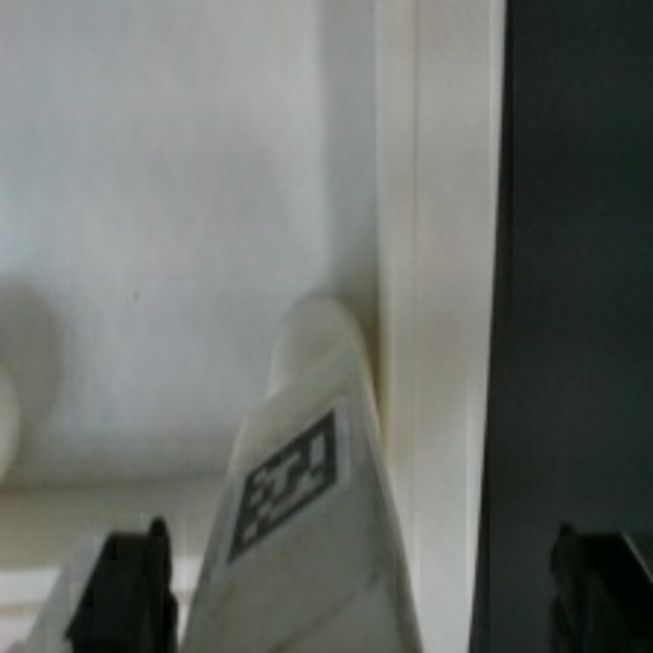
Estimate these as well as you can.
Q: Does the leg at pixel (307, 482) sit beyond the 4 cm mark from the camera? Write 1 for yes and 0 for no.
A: 1
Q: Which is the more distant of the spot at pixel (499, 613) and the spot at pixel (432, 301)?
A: spot at pixel (499, 613)
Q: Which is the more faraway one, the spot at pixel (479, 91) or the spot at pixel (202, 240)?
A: spot at pixel (202, 240)
